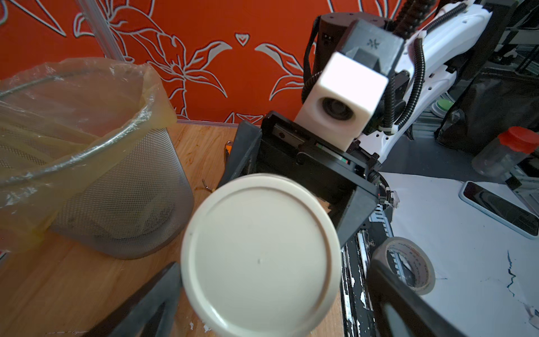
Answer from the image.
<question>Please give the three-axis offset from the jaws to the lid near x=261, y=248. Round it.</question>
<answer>Left 1 centimetre, then up 2 centimetres, then back 0 centimetres</answer>
